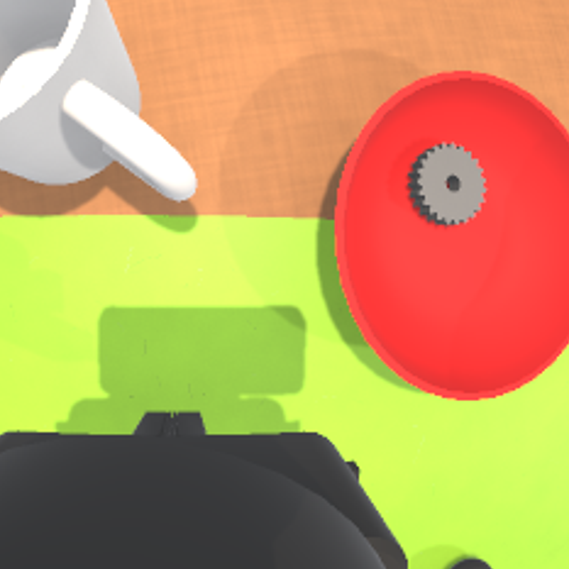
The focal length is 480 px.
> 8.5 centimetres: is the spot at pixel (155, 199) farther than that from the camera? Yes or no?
Yes.
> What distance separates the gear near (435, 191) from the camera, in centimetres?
18.0
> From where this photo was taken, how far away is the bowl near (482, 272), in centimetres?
20.0
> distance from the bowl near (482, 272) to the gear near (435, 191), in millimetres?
46
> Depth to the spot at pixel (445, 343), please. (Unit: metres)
0.192
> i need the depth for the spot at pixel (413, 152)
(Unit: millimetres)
187
